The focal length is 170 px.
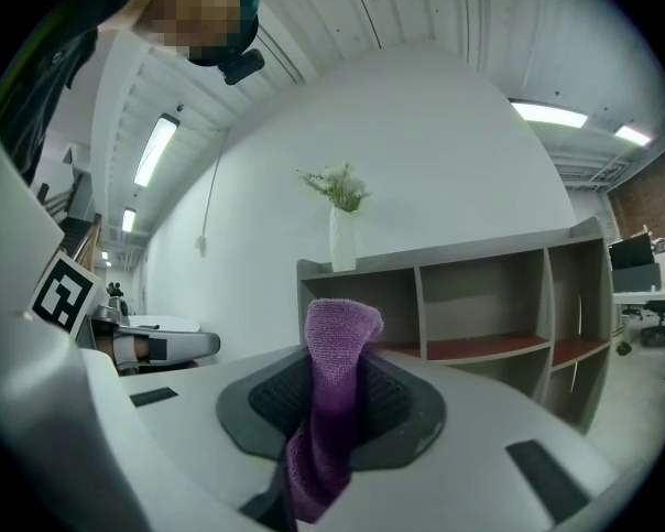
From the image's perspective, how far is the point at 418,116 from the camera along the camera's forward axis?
1.626ft

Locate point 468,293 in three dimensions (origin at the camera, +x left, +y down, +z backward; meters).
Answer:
(-0.373, 0.078, -0.378)

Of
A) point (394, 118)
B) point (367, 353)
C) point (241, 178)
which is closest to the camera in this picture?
point (367, 353)

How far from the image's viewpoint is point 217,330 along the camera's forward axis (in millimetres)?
853

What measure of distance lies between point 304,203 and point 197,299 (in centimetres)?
104.6

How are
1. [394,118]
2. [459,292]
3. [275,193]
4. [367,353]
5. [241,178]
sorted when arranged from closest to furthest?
[367,353] → [459,292] → [394,118] → [275,193] → [241,178]

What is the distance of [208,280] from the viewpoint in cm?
94.3

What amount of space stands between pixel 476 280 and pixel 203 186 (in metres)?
1.968

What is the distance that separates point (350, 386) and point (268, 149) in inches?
46.03

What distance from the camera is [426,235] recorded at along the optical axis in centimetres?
45.7

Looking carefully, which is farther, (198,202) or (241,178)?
(198,202)

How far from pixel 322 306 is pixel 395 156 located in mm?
651

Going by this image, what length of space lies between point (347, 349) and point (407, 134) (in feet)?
2.481

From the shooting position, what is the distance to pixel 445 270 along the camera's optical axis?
0.413m

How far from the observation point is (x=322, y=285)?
1.843ft

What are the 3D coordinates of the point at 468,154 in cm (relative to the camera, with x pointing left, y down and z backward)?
(-47.5, -38.6, -41.2)

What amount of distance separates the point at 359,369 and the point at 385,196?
1.821 feet

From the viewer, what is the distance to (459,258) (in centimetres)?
30.0

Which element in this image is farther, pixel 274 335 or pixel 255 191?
pixel 255 191

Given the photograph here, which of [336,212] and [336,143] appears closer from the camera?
[336,212]

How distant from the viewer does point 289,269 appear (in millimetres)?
659

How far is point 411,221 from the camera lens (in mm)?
482

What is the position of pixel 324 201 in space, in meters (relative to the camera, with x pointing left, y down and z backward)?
(0.033, -0.256, -0.627)
